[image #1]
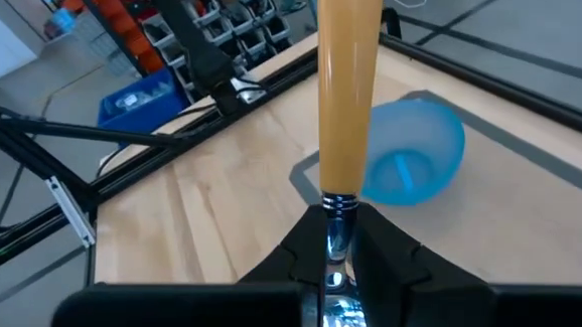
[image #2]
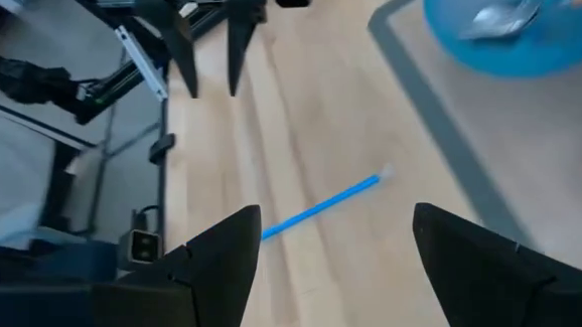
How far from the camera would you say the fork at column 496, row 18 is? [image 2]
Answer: 0.31 m.
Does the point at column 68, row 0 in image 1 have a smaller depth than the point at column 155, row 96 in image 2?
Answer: No.
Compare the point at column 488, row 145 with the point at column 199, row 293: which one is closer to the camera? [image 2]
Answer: The point at column 199, row 293.
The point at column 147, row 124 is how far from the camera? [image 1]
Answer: 2.25 m.
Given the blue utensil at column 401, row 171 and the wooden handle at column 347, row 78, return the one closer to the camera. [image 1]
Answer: The wooden handle.
